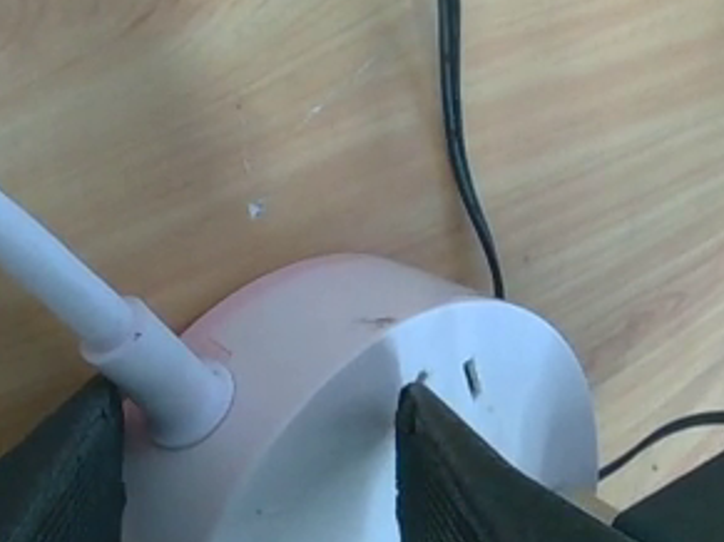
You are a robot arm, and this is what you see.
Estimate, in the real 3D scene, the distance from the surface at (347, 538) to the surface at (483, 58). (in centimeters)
I'd say 9.2 centimeters.
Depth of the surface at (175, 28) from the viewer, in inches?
Around 5.8 inches.
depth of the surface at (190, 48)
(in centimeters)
Roughly 14.9 centimeters.
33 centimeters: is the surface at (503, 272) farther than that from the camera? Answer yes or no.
No.
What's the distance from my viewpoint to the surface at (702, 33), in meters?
Around 0.252 meters.
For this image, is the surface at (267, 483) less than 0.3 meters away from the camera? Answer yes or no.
Yes.
